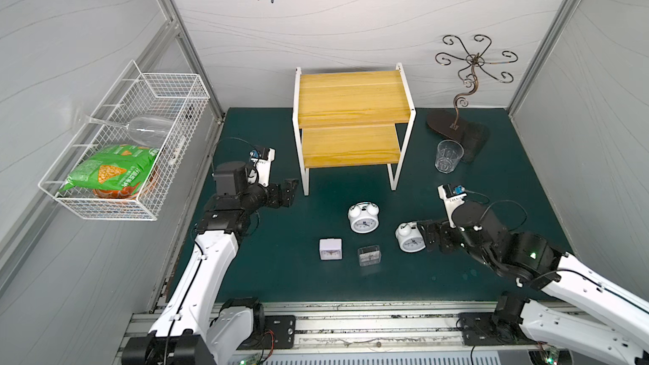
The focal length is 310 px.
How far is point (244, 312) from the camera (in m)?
0.620
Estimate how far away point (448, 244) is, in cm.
65.5
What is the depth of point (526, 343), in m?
0.731
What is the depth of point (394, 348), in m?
0.727
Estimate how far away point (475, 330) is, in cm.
73.8
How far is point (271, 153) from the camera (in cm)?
73.8
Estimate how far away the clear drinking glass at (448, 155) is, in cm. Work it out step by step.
True size ~ 11.7 cm
Edge pixels: (442, 171), (454, 139)
Apparent size = sqrt((454 - 442)**2 + (171 - 139)**2) = 34 px
Distance from the camera = focal length * true size / apparent size = 310 * 11.7 / 34 = 106.7 cm
